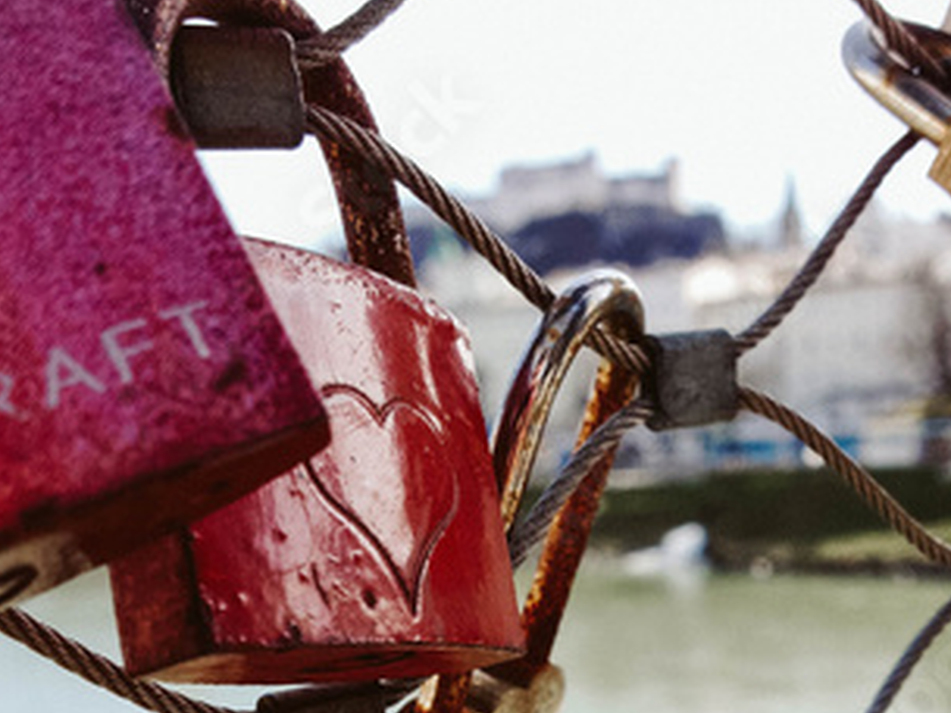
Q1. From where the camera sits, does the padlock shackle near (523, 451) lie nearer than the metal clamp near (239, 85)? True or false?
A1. false

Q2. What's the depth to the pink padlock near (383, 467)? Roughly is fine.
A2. about 0.21m

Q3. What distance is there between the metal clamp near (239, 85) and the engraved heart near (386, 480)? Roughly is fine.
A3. about 0.04m

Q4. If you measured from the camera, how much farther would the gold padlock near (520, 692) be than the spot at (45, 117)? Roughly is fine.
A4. about 0.09m

